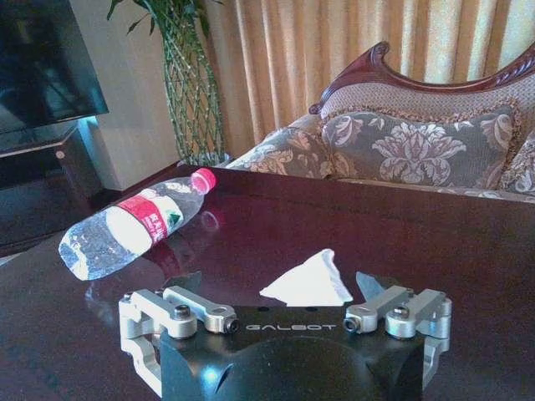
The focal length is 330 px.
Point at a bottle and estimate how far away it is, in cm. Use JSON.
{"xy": [135, 231], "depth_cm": 34.4}
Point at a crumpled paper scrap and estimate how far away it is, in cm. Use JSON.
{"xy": [308, 281], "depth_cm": 26.6}
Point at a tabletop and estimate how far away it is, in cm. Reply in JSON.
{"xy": [401, 235], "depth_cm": 33.9}
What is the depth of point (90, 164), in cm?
225.9
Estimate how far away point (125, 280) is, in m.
0.343
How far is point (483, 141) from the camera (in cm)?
113.6
